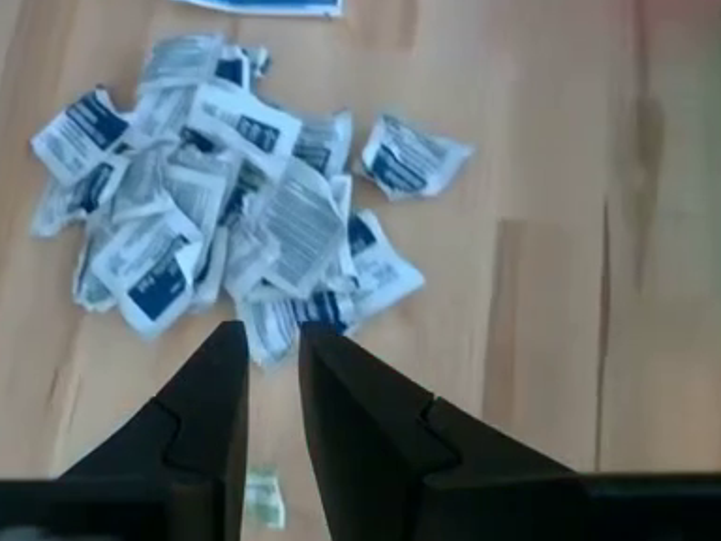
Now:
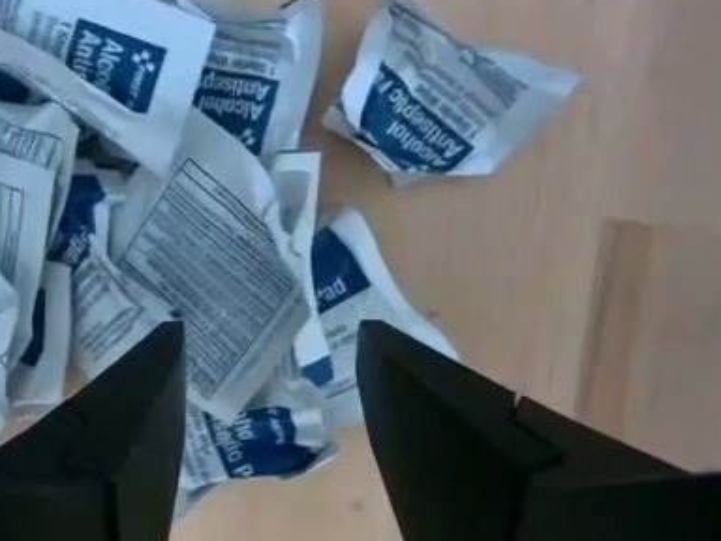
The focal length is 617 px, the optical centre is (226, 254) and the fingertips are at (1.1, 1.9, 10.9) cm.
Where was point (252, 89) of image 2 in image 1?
[318, 153]
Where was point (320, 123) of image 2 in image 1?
[352, 169]
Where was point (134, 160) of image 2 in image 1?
[264, 175]
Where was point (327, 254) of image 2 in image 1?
[355, 228]
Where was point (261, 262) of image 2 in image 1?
[325, 219]
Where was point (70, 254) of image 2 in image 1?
[228, 221]
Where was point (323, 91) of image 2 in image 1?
[353, 154]
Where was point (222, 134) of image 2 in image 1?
[305, 166]
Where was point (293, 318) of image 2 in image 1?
[339, 243]
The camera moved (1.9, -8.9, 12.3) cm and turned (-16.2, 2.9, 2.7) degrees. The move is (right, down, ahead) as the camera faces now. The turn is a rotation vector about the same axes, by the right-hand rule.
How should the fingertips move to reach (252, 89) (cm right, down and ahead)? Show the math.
Same point in image 1: (318, 153)
Lens distortion: small
Corrected for the turn = (318, 153) rotated by (16.2, -2.9, -2.7) degrees = (284, -43)
Disparity in y = -43 − 89 = -132 px
Pixels from centre = -43 − 254 = -297 px
Depth = (focal length × move down − pixels from centre × move ahead) ÷ disparity = (617 × (-8.9) − (-297) × 12.3) ÷ (-132) = (-5491.3 − (-3653.1)) ÷ (-132) = -1838.2 ÷ (-132) = 13.9 cm
Right of the camera = (x − centre x) × depth ÷ focal length = (252 − 226) × 13.9 ÷ 617 = 0.6 cm
Down from the camera = (y − centre y) × depth ÷ focal length = (89 − 254) × 13.9 ÷ 617 = -3.7 cm
From the fingertips = (right, down, depth) − fingertips = (0.6, -3.7, 13.9) − (1.1, 1.9, 10.9) = (-0.5, -5.6, 3.0) cm
Would closing now pinch that exact spot? no
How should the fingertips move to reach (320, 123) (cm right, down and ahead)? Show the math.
Same point in image 1: (352, 169)
Lens distortion: small
Corrected for the turn = (352, 169) rotated by (16.2, -2.9, -2.7) degrees = (320, -25)
Disparity in y = -25 − 123 = -148 px
Pixels from centre = -25 − 254 = -279 px
Depth = (focal length × move down − pixels from centre × move ahead) ÷ disparity = (617 × (-8.9) − (-279) × 12.3) ÷ (-148) = (-5491.3 − (-3431.7)) ÷ (-148) = -2059.6 ÷ (-148) = 13.9 cm
Right of the camera = (x − centre x) × depth ÷ focal length = (320 − 226) × 13.9 ÷ 617 = 2.1 cm
Down from the camera = (y − centre y) × depth ÷ focal length = (123 − 254) × 13.9 ÷ 617 = -3.0 cm
From the fingertips = (right, down, depth) − fingertips = (2.1, -3.0, 13.9) − (1.1, 1.9, 10.9) = (1.0, -4.9, 3.0) cm
Would closing now pinch that exact spot? no
